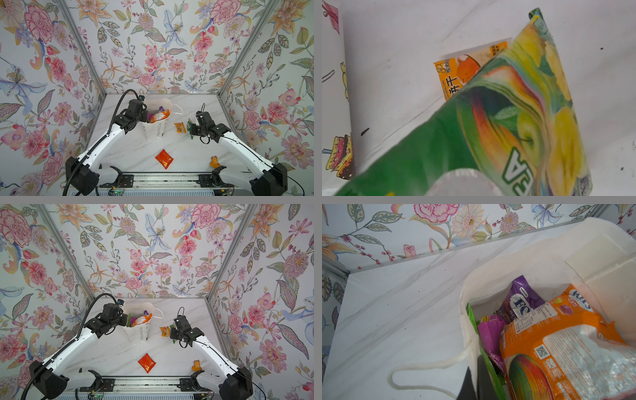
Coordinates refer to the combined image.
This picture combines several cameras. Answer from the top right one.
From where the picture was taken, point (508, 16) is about 262 millimeters away.
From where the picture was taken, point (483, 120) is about 79 millimeters away.
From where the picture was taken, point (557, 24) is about 245 millimeters away.
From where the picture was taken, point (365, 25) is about 317 millimeters away.
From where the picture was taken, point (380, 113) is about 288 millimeters away.
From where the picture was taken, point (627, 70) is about 217 millimeters away.
